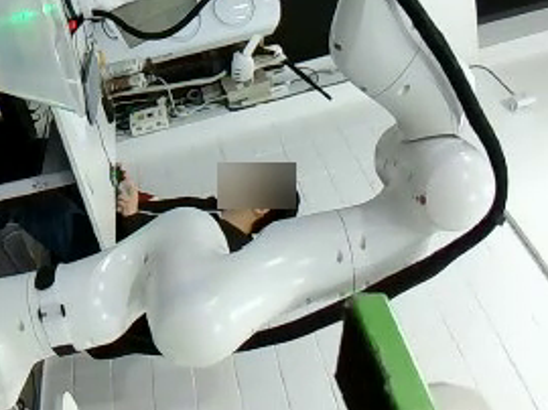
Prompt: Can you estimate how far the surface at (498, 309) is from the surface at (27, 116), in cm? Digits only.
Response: 223.5

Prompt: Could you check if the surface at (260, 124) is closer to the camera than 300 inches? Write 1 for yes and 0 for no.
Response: 1

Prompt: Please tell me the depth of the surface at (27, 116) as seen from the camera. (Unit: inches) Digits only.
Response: 107.4

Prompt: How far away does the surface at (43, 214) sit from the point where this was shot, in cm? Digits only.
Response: 243.5

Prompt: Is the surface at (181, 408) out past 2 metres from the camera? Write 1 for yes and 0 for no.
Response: 1

